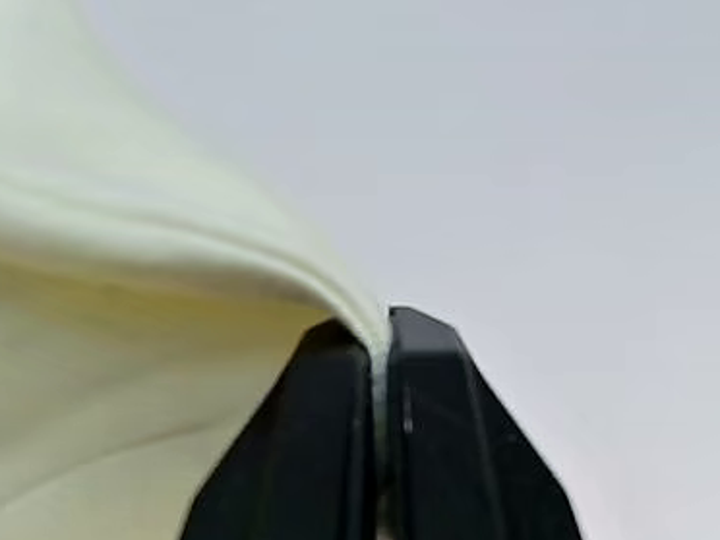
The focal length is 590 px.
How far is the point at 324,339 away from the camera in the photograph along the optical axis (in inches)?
3.02

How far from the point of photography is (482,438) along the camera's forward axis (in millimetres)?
65

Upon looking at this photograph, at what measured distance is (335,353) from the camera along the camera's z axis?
0.074 m

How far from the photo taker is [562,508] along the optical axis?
0.201 feet

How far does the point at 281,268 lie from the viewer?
79 millimetres

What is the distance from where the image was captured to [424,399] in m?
0.068

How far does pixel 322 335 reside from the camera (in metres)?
0.076

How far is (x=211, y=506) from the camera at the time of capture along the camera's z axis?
0.199 ft

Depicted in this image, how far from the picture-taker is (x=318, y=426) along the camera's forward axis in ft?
0.214
